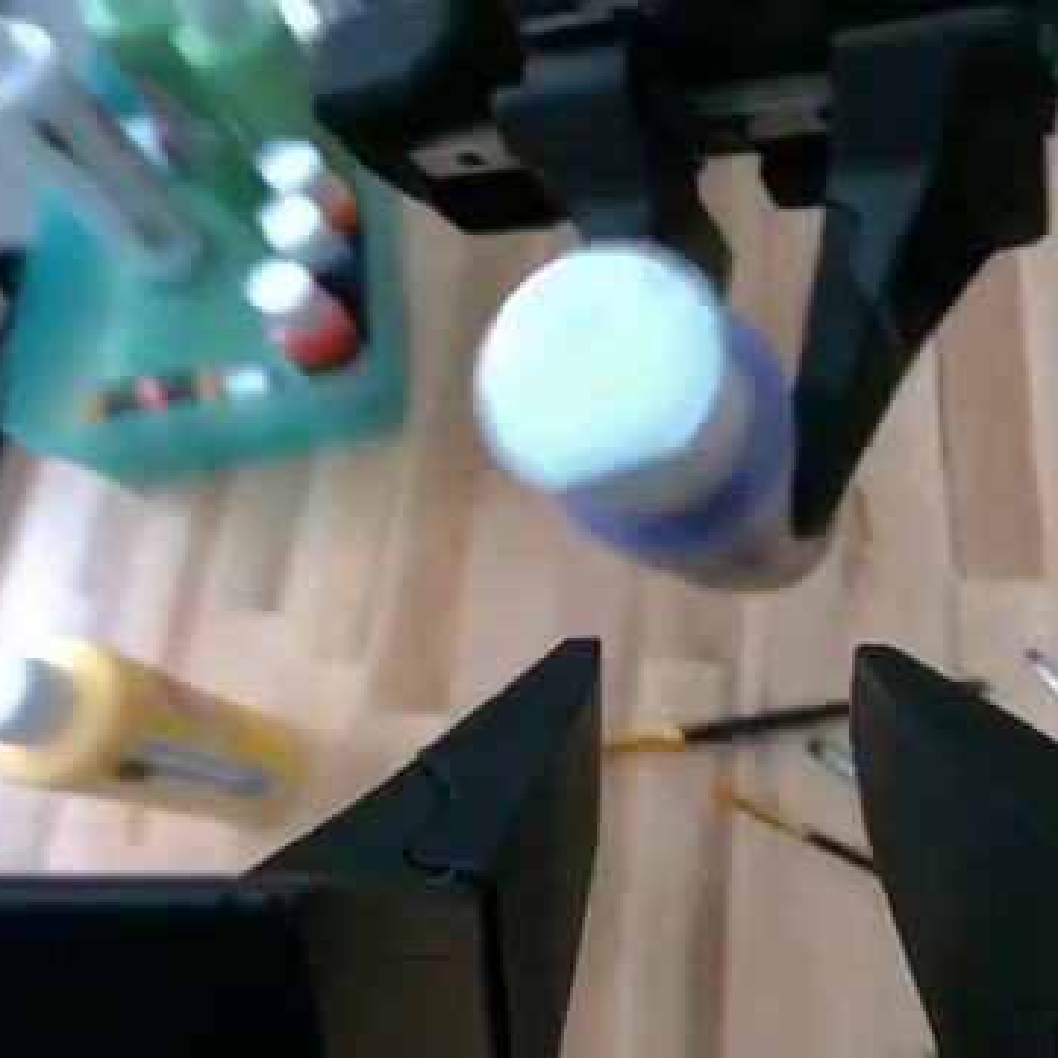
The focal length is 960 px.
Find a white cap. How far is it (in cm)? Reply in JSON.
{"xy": [7, 692], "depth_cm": 28.3}
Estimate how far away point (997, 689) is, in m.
0.40
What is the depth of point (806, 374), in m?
0.15
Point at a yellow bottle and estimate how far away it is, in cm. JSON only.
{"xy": [86, 721], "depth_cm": 30.3}
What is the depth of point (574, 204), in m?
0.17
